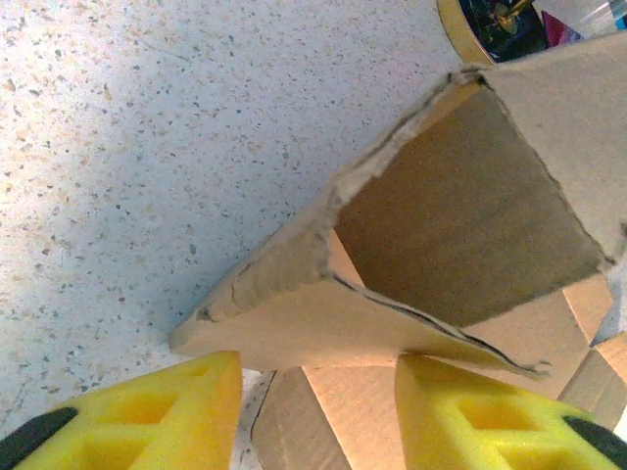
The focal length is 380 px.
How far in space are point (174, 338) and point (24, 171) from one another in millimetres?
102

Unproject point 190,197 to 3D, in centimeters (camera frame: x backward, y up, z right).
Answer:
(-20.6, 2.0, -6.6)

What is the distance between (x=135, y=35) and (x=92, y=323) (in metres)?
0.158

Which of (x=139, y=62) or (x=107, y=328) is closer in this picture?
(x=107, y=328)

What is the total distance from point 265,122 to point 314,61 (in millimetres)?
71

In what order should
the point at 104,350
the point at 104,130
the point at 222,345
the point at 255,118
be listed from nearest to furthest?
the point at 222,345 < the point at 104,350 < the point at 104,130 < the point at 255,118

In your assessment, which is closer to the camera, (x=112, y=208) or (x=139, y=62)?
(x=112, y=208)

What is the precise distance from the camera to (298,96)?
0.850ft

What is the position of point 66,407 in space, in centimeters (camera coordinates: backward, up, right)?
(-6.5, -3.0, -4.2)

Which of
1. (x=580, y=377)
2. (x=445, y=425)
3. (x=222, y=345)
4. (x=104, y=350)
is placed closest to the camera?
(x=445, y=425)

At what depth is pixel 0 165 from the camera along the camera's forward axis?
0.168m

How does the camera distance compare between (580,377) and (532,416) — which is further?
(580,377)

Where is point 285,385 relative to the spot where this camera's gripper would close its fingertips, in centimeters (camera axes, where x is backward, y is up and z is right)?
(-11.3, -4.7, -1.6)

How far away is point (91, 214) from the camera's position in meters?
0.181

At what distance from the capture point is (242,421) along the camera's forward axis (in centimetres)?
19.0

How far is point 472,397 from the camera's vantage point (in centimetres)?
6.9

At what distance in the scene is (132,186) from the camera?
0.193 m

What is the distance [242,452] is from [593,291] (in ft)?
1.228

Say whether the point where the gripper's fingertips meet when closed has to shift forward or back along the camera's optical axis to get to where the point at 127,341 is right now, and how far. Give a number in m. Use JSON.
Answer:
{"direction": "forward", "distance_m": 0.082}

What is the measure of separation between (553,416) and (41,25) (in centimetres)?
25.7

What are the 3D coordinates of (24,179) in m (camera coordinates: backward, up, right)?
(-0.171, 0.025, -0.131)

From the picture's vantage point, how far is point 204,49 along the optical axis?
23.2 cm

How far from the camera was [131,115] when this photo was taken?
201 millimetres

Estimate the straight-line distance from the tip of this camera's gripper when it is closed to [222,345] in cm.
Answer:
6.5

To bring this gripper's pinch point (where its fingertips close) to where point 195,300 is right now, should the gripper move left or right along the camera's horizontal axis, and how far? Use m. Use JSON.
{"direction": "left", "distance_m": 0.061}

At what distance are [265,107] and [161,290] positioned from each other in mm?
131

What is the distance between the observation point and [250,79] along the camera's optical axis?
9.58 inches
